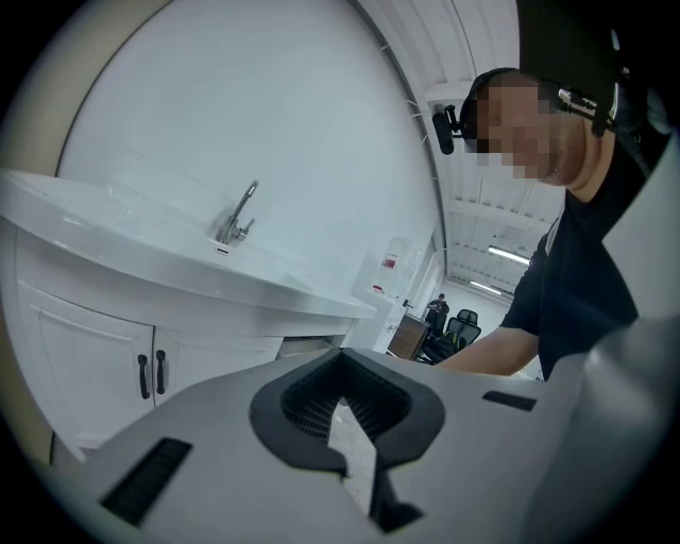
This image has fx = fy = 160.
* **range to the faucet seen at (x=233, y=220):** 52.9 centimeters
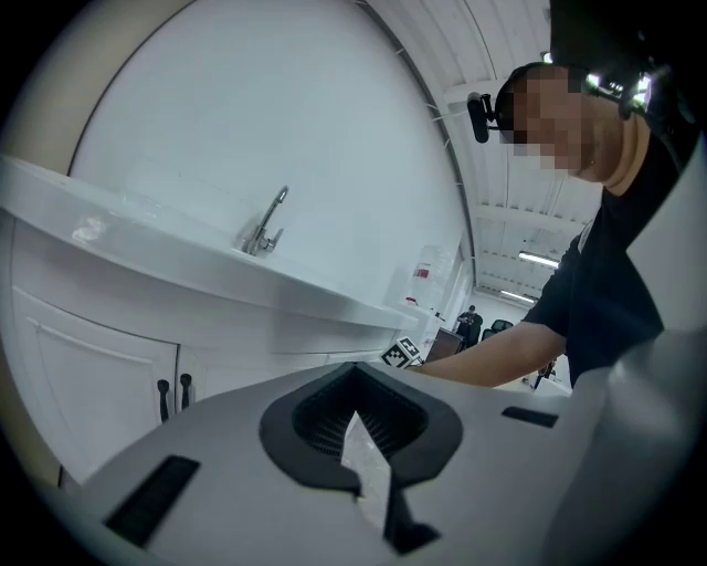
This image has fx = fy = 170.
* **range to point (x=470, y=335):** 225.4 centimeters
